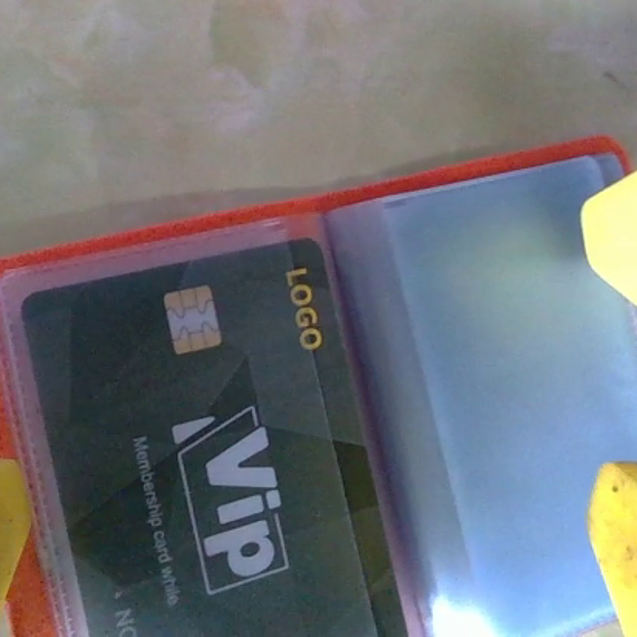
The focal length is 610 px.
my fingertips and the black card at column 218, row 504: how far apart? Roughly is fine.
approx 23 mm
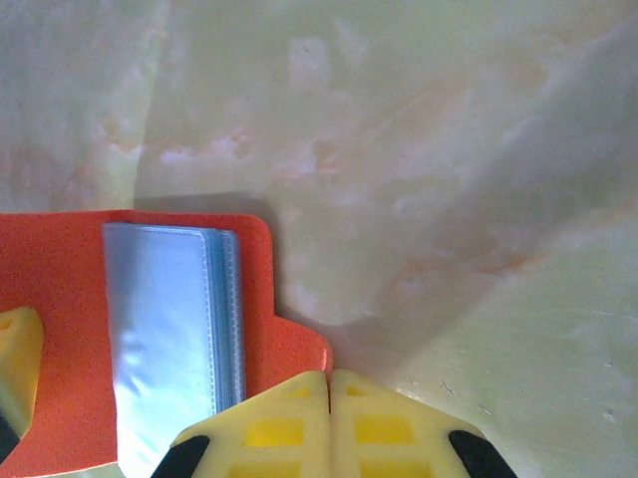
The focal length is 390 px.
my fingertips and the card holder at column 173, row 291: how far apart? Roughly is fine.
approx 61 mm
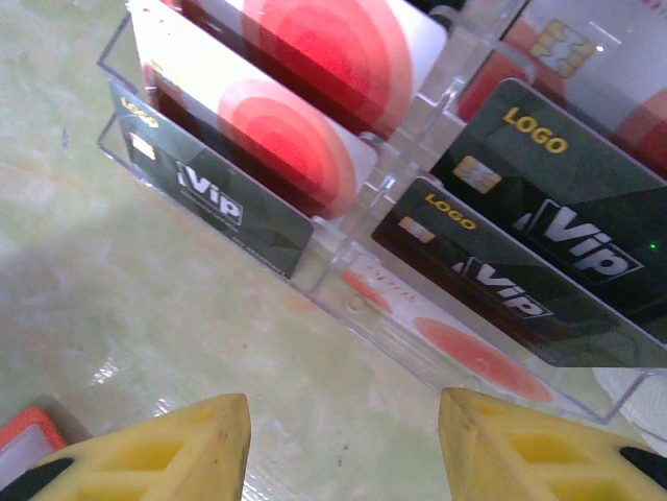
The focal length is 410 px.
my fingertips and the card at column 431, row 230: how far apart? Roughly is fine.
approx 59 mm
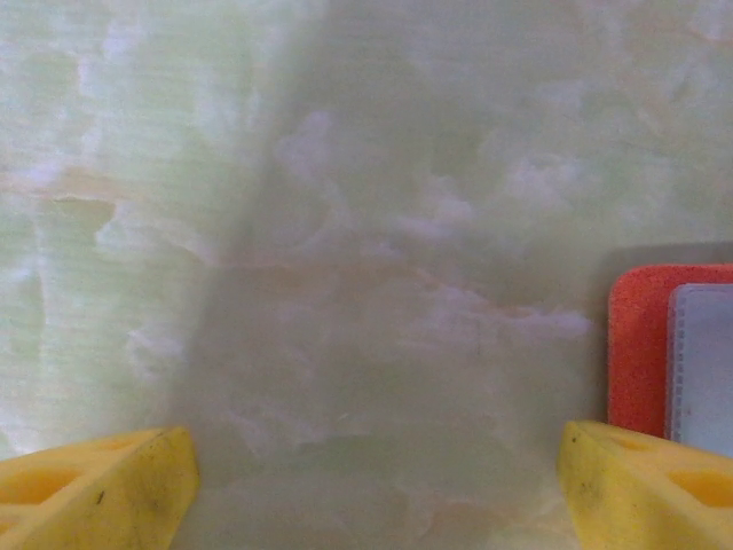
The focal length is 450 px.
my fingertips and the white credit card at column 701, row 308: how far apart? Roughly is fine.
approx 68 mm
